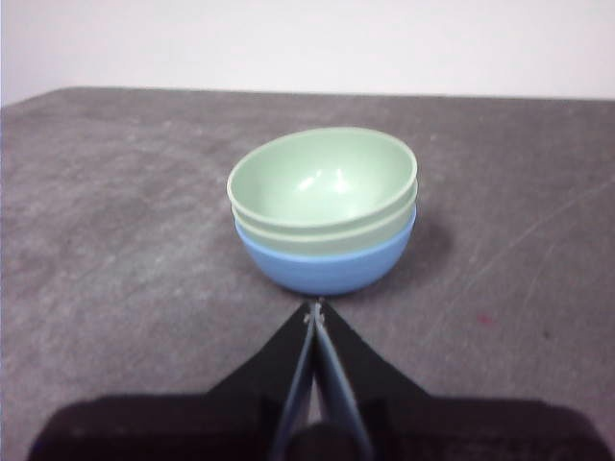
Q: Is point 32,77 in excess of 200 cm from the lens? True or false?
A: False.
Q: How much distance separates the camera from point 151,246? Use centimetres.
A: 40.2
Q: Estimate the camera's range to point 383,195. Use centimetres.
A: 35.0
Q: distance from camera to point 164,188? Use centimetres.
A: 50.3
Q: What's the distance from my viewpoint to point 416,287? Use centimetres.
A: 32.8
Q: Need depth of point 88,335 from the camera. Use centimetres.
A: 30.9
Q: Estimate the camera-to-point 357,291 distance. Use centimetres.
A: 33.0
